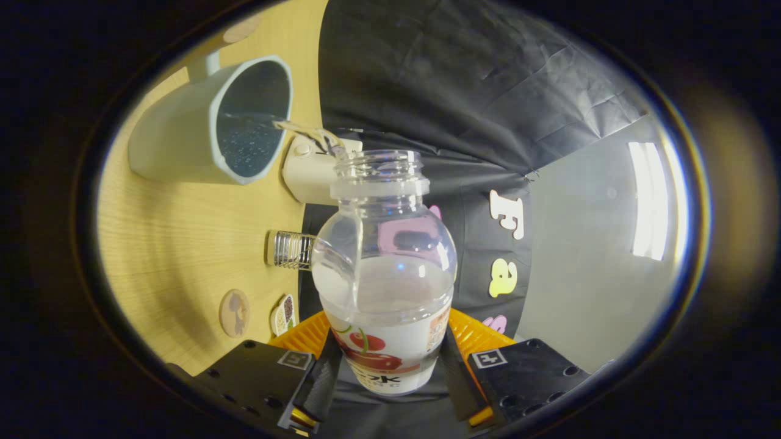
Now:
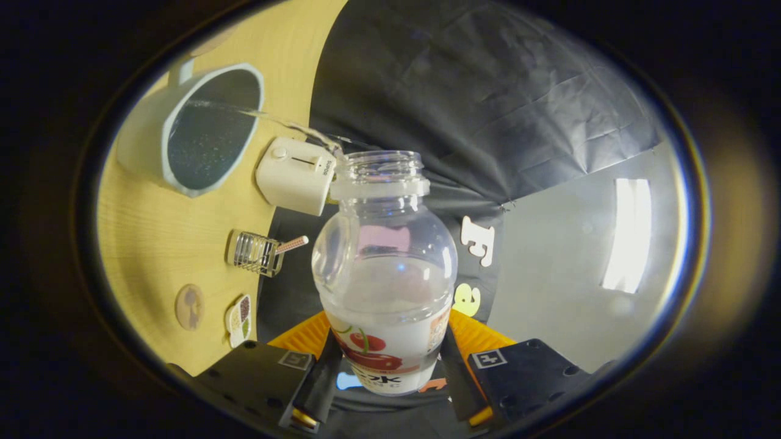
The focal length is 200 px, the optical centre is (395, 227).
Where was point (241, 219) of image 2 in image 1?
[274, 220]
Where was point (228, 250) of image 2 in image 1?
[267, 251]
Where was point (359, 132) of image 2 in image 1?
[372, 121]
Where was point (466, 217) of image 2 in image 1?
[493, 191]
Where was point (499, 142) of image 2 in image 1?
[511, 114]
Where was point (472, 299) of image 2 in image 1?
[509, 274]
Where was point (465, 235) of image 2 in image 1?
[494, 208]
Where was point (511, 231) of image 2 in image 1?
[538, 201]
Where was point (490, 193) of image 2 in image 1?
[512, 165]
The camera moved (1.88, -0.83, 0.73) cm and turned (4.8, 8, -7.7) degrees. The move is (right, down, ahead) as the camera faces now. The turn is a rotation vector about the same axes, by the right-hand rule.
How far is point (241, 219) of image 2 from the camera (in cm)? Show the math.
Match in image 1: (274, 220)
Lens distortion: too large to triangulate
Estimated depth ≈ 30.7 cm
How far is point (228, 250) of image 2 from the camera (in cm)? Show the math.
Match in image 1: (267, 251)
Lens distortion: too large to triangulate
Estimated depth ≈ 26.1 cm
